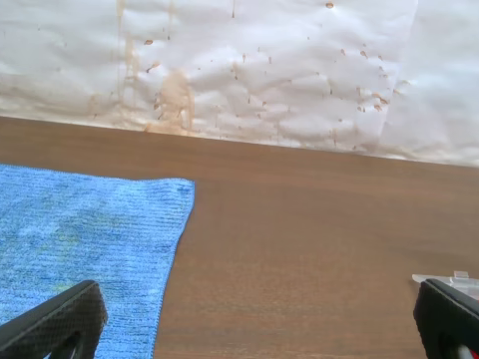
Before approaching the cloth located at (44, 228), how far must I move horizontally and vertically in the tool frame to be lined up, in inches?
It's 9.4 in left and 5.0 in down.

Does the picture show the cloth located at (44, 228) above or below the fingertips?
The cloth located at (44, 228) appears above the fingertips in the picture.

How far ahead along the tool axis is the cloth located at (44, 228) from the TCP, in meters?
About 0.201 m, forward only.

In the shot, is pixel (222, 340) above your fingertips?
No.

